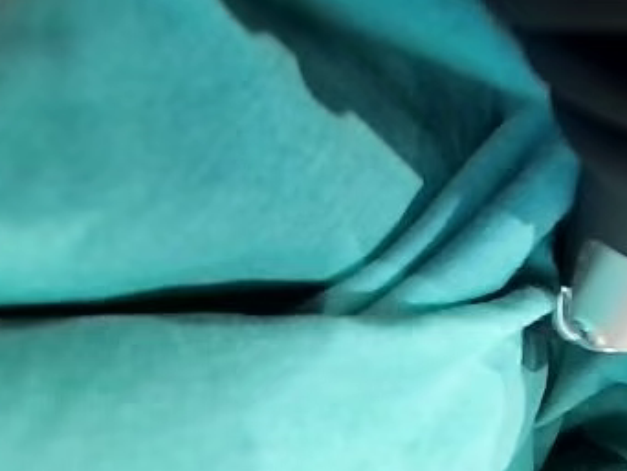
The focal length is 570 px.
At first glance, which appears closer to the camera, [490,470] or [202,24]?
[202,24]

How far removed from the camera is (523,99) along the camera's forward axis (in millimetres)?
80

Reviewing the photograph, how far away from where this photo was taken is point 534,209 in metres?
0.079

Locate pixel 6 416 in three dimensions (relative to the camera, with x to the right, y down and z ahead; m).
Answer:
(-0.040, 0.024, 0.077)

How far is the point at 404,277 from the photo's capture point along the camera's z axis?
0.079 meters

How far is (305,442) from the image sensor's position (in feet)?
0.272

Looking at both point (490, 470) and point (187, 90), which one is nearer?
point (187, 90)

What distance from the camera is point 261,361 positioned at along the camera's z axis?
7.9 cm

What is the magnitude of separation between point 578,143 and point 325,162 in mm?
33

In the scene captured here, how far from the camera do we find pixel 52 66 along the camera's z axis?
0.074 m

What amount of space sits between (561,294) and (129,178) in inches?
2.63

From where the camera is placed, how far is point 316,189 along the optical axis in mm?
80

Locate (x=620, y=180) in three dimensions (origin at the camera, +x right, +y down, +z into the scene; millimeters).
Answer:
(37, -7, 66)

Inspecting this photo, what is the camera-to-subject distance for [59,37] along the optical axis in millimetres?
73

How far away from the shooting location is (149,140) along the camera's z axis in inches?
3.13

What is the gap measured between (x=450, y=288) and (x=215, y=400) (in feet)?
0.119

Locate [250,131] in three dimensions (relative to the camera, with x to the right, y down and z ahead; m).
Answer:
(-0.008, -0.014, 0.080)

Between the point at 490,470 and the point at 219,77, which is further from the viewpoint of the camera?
the point at 490,470

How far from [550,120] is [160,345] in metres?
0.062

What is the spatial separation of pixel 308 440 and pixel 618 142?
0.057 metres

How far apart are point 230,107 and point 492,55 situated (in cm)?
3.6
